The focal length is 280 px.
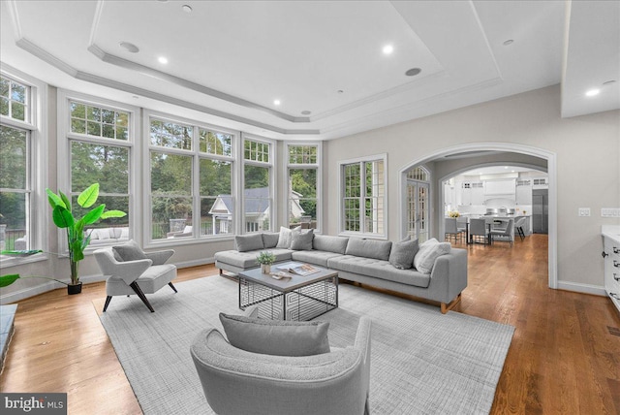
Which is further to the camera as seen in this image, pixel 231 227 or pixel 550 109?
pixel 231 227

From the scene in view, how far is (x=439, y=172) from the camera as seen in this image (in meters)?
8.33

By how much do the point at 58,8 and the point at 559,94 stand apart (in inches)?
245

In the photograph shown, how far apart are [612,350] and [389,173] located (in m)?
4.27

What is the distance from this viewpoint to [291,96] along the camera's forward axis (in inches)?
198

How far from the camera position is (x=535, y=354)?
2428 mm

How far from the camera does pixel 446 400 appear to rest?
186 cm

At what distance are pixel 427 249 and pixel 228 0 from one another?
11.5 ft

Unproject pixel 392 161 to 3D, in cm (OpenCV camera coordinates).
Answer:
(182, -101, 606)

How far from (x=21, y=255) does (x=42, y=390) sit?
8.24ft

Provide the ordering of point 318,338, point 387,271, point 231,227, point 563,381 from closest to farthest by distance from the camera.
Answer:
point 318,338
point 563,381
point 387,271
point 231,227

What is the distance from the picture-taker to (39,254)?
406 centimetres

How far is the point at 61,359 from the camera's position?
2.38 meters

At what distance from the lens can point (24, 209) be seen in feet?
13.2

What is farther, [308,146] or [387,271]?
[308,146]

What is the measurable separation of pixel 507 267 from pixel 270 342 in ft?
20.4

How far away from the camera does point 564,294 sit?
12.9 feet

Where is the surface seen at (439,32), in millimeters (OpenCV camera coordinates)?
(1341, -1813, 2863)

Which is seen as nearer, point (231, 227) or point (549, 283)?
point (549, 283)

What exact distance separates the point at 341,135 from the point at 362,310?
185 inches

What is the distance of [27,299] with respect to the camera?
3.83 m

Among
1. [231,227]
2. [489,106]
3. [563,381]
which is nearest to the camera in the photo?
[563,381]

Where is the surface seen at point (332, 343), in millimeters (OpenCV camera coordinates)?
(215, 1286, 2609)
